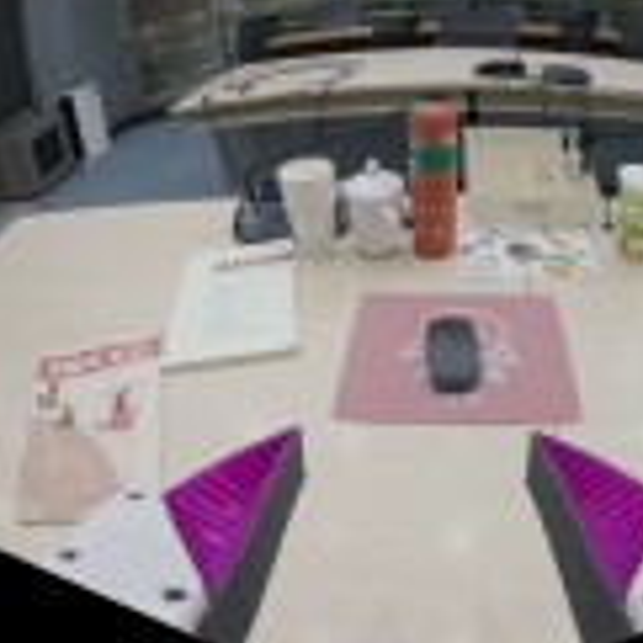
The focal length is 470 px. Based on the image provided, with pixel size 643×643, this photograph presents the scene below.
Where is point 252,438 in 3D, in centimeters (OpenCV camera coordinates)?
(-7.6, 12.4, 48.1)

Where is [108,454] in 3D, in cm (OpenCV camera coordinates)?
(-25.2, 15.7, 48.1)

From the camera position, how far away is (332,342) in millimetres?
572

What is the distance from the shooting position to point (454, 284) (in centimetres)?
61.8

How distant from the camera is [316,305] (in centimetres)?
63.2

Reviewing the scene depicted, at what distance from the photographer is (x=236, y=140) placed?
2286 mm

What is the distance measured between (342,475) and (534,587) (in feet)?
0.672

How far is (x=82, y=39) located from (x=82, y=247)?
14.800 ft

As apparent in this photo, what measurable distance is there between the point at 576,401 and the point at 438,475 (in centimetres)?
17.0

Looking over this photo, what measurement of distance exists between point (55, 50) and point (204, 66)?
1.959 m

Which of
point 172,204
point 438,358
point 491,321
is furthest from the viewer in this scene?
point 172,204

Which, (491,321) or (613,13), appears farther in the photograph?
(613,13)

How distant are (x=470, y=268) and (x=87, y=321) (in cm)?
60.5

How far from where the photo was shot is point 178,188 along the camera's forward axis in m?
2.977

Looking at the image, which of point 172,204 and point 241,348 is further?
point 172,204

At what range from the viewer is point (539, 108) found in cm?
148.5

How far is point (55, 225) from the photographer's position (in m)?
1.026

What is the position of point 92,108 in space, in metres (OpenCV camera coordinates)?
(-2.345, -1.924, 3.784)

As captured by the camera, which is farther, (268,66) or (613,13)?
(613,13)

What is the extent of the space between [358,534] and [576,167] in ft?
2.163

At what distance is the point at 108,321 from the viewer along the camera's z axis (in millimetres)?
679

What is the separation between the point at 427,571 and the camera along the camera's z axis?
34.1 cm

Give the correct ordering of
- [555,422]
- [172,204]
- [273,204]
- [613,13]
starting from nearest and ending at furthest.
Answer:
[555,422] → [273,204] → [172,204] → [613,13]
